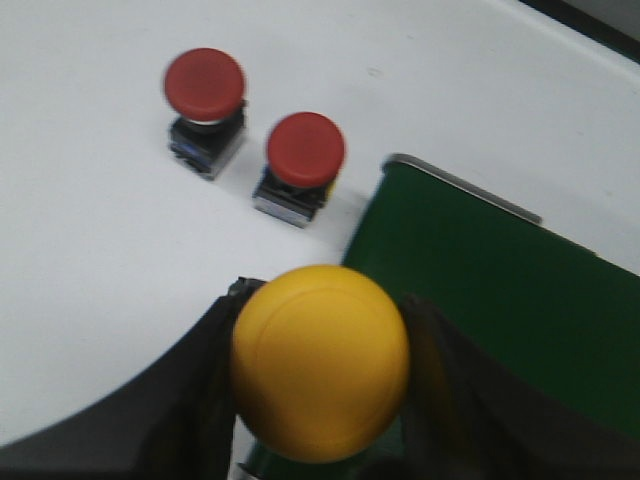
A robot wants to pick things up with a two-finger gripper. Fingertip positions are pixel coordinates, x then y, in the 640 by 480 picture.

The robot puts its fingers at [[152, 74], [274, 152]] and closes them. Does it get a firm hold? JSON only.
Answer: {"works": false, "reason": "blocked"}

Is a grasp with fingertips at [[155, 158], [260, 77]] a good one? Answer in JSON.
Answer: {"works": true}

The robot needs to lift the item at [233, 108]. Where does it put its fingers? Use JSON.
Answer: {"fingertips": [[148, 118], [265, 109]]}

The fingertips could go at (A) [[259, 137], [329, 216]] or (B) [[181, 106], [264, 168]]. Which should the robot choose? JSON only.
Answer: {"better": "A", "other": "finger_hits_object"}

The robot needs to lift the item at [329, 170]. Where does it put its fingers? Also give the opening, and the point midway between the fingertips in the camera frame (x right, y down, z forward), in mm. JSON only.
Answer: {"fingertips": [[244, 155], [354, 187]], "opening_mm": 60, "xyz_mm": [-11, -24, 257]}

